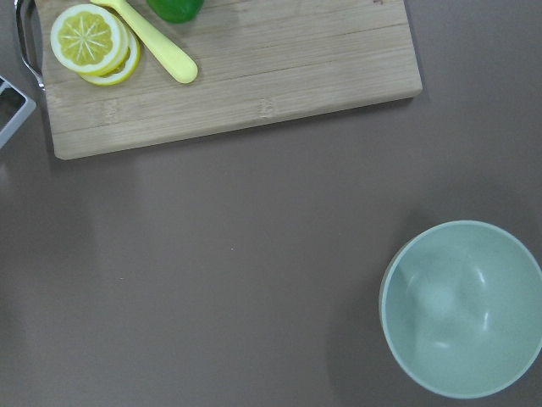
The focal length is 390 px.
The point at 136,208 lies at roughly 35.2 centimeters from the camera.
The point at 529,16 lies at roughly 38.2 centimeters from the camera.
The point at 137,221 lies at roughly 35.2 centimeters from the camera.
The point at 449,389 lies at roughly 30.9 centimeters from the camera.
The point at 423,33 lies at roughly 37.5 centimeters from the camera.
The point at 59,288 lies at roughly 34.5 centimeters from the camera.
